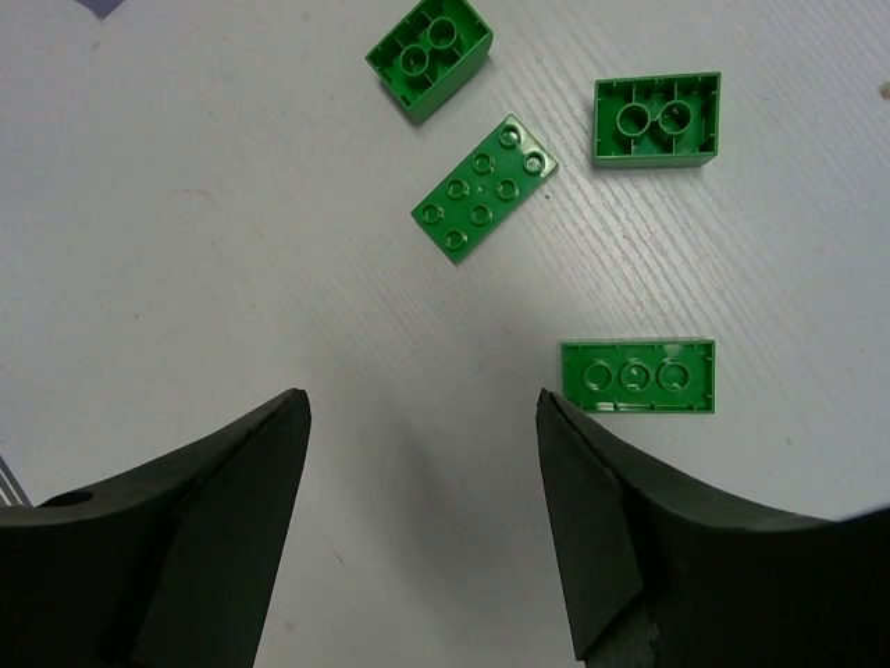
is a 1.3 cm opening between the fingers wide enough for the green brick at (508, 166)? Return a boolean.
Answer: false
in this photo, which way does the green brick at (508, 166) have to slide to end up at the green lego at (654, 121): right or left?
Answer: right
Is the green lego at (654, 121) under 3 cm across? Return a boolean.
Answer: false
